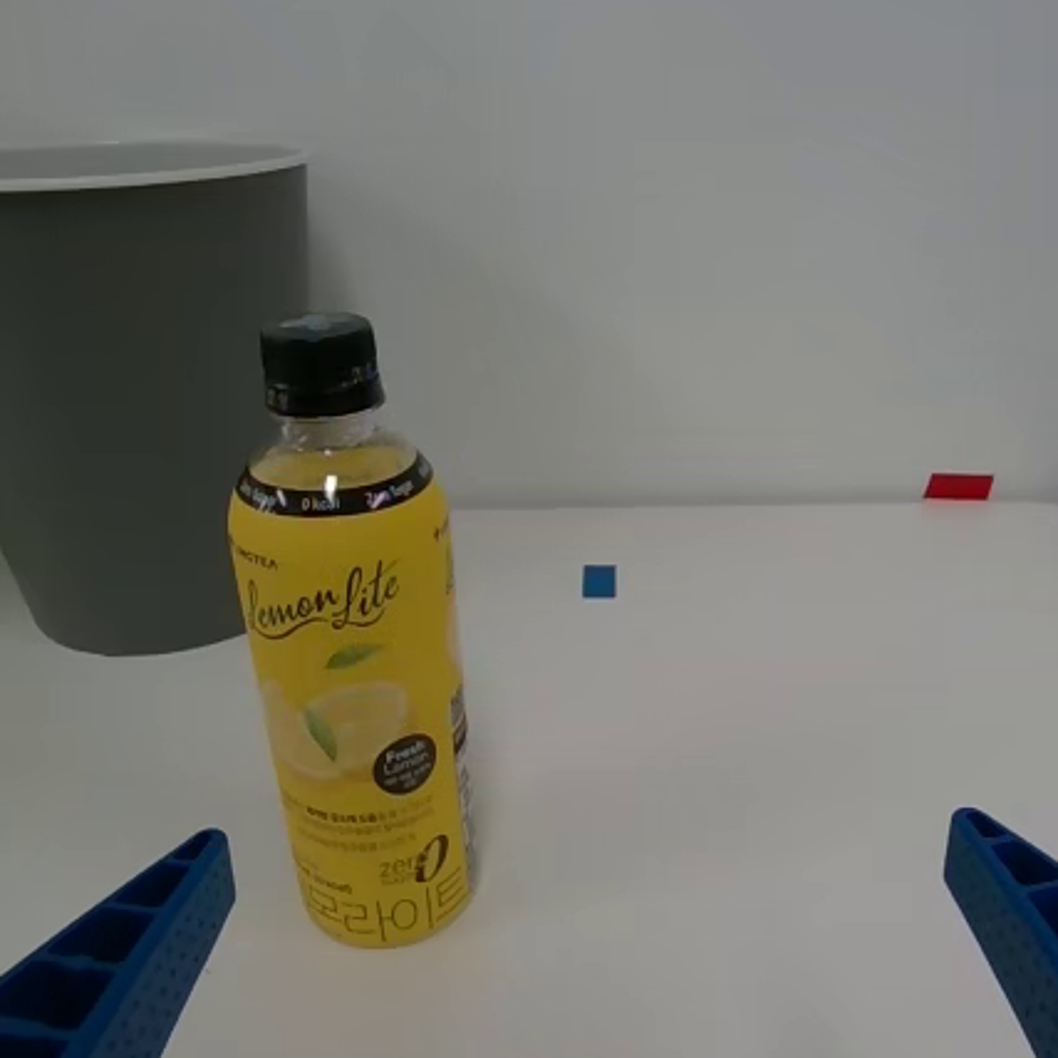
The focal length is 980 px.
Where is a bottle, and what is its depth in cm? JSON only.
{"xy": [345, 561], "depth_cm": 25.9}
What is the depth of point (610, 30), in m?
0.521
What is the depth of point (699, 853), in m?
0.369
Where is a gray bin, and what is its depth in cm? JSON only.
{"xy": [130, 353], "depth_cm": 41.3}
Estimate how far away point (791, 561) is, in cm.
58.2
